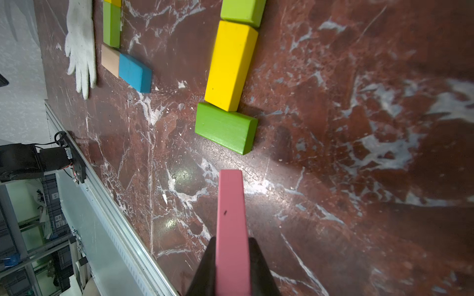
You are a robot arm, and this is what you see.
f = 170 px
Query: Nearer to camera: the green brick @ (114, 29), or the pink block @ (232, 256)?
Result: the pink block
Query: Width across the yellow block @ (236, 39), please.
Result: 3.3 cm
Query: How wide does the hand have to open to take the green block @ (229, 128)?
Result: 2.9 cm
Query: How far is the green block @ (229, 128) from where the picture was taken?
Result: 14.5 cm
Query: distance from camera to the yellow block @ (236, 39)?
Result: 12.7 cm
